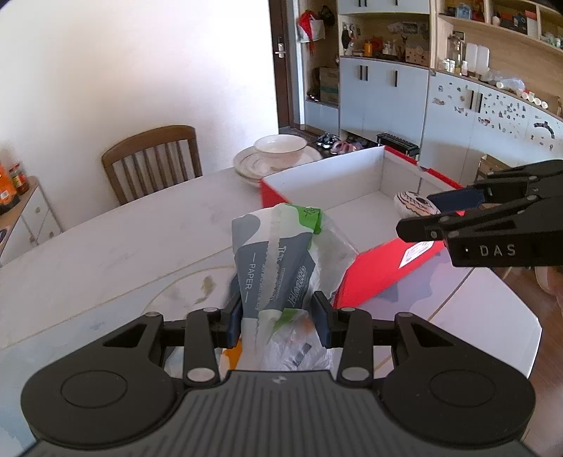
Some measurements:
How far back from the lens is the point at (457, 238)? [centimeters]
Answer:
11.4
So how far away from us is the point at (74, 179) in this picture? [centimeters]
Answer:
94.1
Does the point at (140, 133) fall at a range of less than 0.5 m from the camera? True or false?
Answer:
False.
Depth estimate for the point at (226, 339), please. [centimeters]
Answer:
9.7
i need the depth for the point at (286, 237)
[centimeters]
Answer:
13.5
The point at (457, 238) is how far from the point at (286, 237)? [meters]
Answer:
0.091
